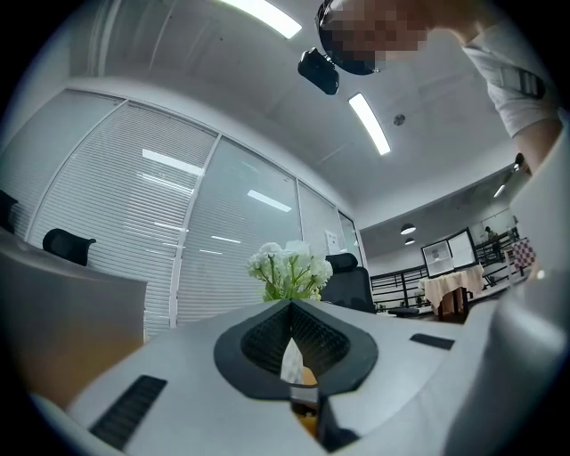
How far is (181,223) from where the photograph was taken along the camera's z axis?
0.70m

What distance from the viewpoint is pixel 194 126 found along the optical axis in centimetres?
93.1

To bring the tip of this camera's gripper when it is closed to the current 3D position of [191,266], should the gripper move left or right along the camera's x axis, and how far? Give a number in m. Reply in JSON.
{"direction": "left", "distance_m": 0.554}

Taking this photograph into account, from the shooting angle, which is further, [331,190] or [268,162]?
[331,190]

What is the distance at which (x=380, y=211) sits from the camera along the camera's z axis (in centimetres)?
265.4

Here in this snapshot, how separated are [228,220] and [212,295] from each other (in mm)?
511

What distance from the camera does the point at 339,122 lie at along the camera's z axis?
193.9cm

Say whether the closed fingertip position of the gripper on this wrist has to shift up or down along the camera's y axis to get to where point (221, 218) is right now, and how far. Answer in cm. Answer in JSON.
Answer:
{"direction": "up", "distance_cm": 12.3}

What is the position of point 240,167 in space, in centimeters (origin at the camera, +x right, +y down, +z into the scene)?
(-42.5, -57.2, 116.5)

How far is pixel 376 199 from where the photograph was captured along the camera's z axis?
2800 mm

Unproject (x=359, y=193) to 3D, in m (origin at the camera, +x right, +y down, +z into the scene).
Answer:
(1.887, -0.902, 3.159)

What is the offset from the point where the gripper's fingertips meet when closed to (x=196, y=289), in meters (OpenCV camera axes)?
(-0.514, 0.294, 0.528)

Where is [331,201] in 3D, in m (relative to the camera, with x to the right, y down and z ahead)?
(0.800, -0.472, 2.263)

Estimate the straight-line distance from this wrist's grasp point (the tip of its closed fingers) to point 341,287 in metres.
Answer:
1.03

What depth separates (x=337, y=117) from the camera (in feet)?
6.08

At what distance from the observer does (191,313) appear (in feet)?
1.86

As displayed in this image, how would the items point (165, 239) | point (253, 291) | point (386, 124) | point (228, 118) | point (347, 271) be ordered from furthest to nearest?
point (386, 124) > point (228, 118) > point (347, 271) > point (253, 291) > point (165, 239)

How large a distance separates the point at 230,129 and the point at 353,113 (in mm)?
2069

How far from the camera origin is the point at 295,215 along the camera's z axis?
1464 millimetres

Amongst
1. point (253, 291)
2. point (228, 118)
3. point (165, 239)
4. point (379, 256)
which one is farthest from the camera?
point (379, 256)

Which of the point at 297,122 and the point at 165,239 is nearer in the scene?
the point at 165,239

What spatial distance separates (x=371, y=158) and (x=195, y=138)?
10.696 ft

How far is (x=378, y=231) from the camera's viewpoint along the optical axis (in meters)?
4.55

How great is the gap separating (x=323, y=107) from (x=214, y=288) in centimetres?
278.2

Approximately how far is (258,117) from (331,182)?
6.203 ft

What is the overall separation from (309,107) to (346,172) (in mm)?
1759

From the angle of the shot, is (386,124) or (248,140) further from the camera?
(386,124)
